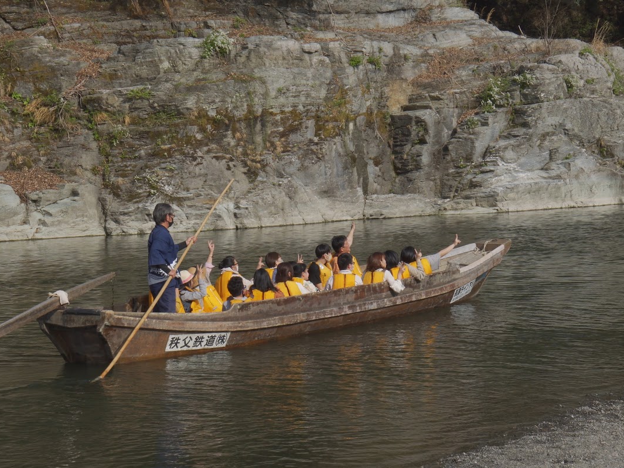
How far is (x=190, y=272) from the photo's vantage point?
40.0ft

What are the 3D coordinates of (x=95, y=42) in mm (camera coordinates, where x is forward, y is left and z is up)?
(32192, 8507, 7527)

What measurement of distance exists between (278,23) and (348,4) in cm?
351

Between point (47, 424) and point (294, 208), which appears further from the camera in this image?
point (294, 208)

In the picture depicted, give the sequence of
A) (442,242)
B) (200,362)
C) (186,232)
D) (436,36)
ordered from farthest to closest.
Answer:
(436,36), (186,232), (442,242), (200,362)

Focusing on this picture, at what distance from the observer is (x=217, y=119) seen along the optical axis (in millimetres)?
29724

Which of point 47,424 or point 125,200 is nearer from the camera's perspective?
point 47,424

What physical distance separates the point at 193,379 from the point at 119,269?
9548mm

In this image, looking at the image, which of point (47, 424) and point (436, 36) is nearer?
point (47, 424)

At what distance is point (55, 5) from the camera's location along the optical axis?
33909 millimetres

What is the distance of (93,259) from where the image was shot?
20.9 metres

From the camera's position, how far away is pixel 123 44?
3228cm

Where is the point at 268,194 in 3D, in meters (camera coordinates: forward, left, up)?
(29.08, 1.57, 1.40)

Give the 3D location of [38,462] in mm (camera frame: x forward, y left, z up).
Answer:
(7605, 2525, -2115)

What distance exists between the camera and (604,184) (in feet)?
100

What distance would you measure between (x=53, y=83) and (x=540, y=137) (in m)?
18.3

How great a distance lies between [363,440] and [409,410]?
0.89 m

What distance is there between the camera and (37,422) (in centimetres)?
871

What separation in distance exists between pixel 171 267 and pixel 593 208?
2232 cm

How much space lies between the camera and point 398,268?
43.3 feet

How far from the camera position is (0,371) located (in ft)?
35.3

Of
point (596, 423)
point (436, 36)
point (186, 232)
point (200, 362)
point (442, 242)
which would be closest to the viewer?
point (596, 423)

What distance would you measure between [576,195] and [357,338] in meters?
20.7
